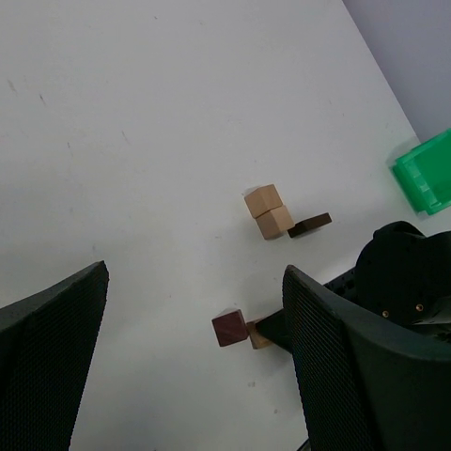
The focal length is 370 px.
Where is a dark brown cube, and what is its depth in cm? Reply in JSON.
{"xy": [228, 324], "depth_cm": 38.1}
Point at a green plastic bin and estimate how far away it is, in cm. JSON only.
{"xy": [437, 174], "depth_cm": 77.4}
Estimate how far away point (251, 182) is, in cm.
48.5
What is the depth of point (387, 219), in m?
0.640
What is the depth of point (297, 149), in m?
0.565
